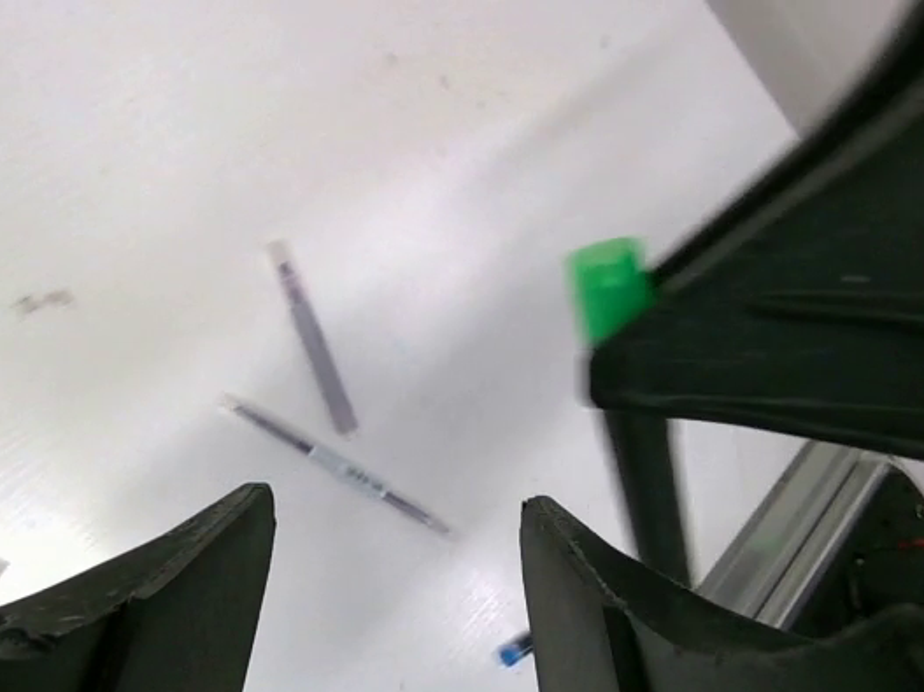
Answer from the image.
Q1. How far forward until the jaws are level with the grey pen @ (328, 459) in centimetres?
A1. 15 centimeters

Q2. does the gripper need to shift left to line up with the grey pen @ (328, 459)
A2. Yes

